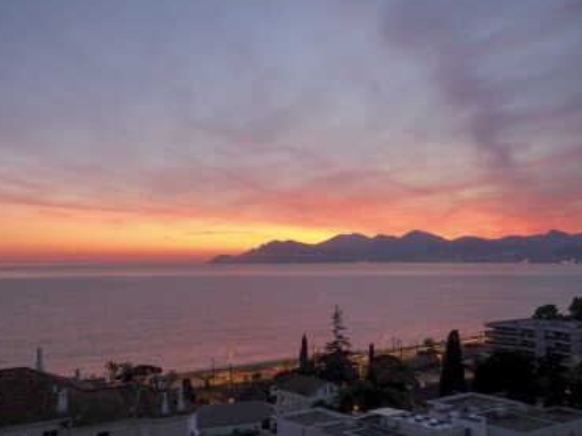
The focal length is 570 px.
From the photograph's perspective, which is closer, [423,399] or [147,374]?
[423,399]

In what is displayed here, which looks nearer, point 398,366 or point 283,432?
point 283,432

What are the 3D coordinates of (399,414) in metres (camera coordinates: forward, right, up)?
(33.42, 6.18, -11.39)

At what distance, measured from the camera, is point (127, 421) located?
2634 cm

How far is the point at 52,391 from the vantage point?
86.3 feet

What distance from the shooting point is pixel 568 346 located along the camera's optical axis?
80.8 metres

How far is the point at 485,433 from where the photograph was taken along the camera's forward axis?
30.9 meters

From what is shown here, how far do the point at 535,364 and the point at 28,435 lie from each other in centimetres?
6046

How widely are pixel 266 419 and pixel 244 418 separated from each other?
4.30 meters

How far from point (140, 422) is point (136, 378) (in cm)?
5008

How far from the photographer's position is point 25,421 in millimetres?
24003

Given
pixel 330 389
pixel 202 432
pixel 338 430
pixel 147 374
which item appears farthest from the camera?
pixel 147 374

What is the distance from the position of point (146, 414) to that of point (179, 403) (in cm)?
183

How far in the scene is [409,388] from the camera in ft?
231

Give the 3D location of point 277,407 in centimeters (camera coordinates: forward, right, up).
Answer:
(5817, -146, -1933)

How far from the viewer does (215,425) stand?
5167 cm

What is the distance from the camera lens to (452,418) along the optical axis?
3167 cm

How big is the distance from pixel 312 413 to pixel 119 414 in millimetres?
14370

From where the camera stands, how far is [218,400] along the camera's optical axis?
66185 mm

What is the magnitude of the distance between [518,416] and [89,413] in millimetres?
24150

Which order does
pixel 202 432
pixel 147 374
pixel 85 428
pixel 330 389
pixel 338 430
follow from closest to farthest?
pixel 85 428, pixel 338 430, pixel 202 432, pixel 330 389, pixel 147 374

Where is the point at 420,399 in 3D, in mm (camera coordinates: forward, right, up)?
(63825, 14004, -19990)
